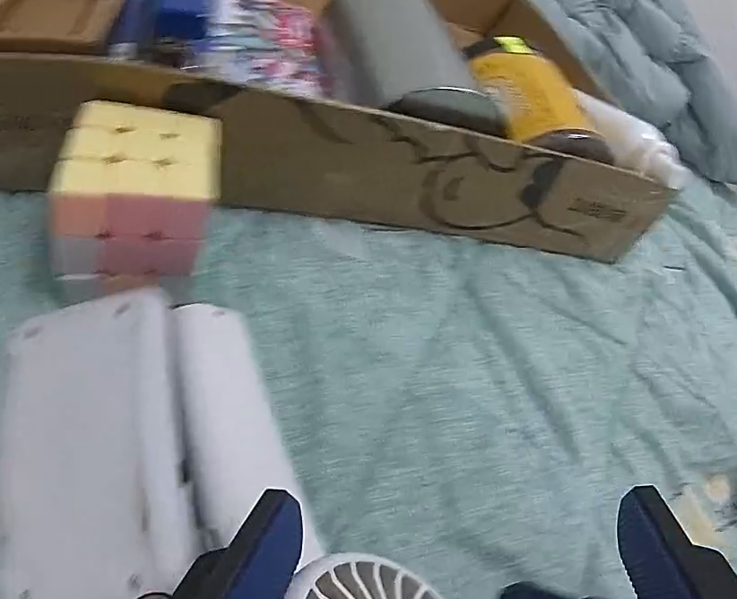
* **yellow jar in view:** yes
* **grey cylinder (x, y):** (407, 51)
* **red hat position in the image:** can't see any red hat
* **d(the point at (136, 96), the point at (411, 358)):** 7 inches
